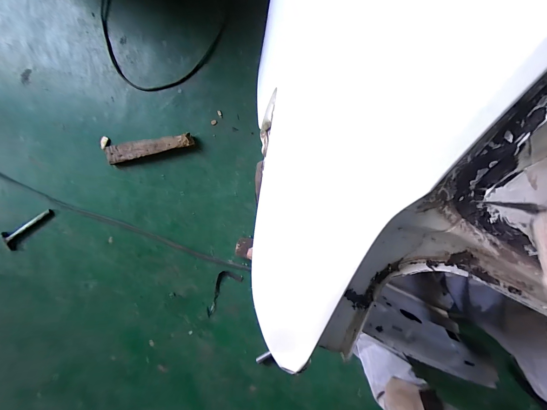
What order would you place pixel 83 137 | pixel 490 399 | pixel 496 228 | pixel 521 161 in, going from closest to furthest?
pixel 521 161 < pixel 496 228 < pixel 490 399 < pixel 83 137

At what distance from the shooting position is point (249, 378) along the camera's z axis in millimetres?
1132

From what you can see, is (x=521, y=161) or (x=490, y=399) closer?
(x=521, y=161)

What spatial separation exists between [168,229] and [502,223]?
3.541 feet

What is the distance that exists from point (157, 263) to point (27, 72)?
3.247ft

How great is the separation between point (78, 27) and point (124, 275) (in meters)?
1.08

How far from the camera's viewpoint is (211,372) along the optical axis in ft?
3.95

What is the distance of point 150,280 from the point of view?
117.3cm

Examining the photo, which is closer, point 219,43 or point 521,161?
point 521,161

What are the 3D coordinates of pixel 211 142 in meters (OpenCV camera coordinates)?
(-0.244, -0.250, 1.057)

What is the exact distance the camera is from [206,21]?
103.4cm

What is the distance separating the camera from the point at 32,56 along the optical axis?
1141 mm

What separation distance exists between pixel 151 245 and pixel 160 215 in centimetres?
13.3

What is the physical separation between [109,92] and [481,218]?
1.28m

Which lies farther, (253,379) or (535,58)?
(253,379)

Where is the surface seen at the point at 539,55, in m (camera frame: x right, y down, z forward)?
(0.166, -0.093, 0.166)

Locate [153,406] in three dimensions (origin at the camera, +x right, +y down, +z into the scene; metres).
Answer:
(-0.576, 0.964, 1.278)

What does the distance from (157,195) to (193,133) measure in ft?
0.97

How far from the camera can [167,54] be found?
1.05 m

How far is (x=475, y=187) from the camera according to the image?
0.23 meters

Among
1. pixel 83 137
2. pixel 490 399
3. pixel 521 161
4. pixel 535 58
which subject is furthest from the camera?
pixel 83 137

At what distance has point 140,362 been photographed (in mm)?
1192

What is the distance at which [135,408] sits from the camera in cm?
128.1
